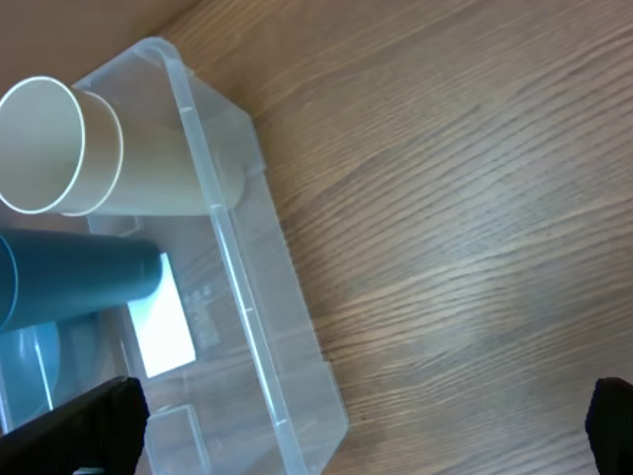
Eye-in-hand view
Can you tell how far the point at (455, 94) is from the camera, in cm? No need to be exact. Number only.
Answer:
41
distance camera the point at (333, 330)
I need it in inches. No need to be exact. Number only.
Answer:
18
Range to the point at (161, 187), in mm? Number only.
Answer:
379
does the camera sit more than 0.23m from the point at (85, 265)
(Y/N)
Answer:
Y
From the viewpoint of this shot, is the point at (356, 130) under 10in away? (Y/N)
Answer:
N
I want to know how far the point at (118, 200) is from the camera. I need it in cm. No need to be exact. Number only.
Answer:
35
